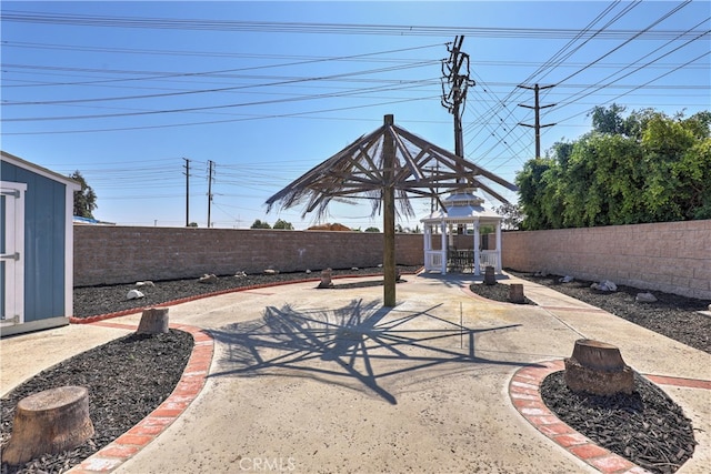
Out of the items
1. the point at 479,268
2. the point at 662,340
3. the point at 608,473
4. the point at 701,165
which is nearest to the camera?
the point at 608,473

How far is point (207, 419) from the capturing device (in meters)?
2.76

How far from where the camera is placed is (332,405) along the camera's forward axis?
117 inches

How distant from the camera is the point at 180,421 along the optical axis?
2732 mm

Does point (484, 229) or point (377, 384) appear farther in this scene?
point (484, 229)

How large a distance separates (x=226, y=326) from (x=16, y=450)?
3.50 metres

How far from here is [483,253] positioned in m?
14.5

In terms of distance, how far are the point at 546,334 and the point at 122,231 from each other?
1090 centimetres

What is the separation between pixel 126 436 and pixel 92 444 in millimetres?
196

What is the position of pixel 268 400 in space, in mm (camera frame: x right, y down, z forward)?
(-789, 1478, 3082)

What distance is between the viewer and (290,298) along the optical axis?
8.55 metres

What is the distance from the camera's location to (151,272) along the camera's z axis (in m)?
10.4

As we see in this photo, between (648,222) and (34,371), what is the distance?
13.3m

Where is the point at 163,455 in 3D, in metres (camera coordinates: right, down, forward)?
(-1.29, 1.48, 2.30)

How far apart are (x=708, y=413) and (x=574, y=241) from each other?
10.9 meters

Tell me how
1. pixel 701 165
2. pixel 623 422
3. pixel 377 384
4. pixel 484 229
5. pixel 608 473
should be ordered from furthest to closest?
pixel 484 229 > pixel 701 165 > pixel 377 384 > pixel 623 422 > pixel 608 473

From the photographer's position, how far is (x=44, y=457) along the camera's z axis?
2.21m

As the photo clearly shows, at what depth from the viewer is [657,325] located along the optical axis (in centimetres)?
580

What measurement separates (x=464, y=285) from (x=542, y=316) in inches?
166

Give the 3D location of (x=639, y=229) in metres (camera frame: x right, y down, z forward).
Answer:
(7.76, -0.21, 9.30)

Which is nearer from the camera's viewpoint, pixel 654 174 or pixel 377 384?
pixel 377 384

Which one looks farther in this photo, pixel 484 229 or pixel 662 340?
pixel 484 229

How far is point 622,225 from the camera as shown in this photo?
10.0 meters
